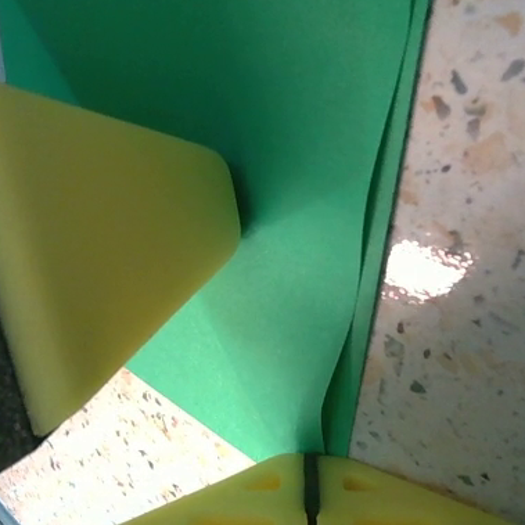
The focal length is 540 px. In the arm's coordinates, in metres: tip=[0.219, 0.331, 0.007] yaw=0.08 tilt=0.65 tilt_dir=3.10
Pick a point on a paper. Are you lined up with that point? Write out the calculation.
Paper: pixel (277, 110)
Going straight down, the gripper lands at: (318, 477)
Error right in the image ≈ -0.004 m
Error up in the image ≈ 0.061 m
Image right, in the arm's axes = (cos(yaw), sin(yaw)) = (cos(0.08), sin(0.08)) = (0.997, 0.080)
Image up, in the arm's axes = (-sin(yaw), cos(yaw)) = (-0.080, 0.997)
Move = error right * image right + error up * image up = -0.004 * (0.997, 0.080) + 0.061 * (-0.080, 0.997) = (-0.009, 0.060) m
Target = tip + move = (0.219, 0.331) + (-0.009, 0.060) = (0.210, 0.391) m
Length of the move = sqrt((-0.009)^2 + 0.060^2) = 0.061 m
Lined up (within 0.02 m)? 0.061 >= 0.02, so no
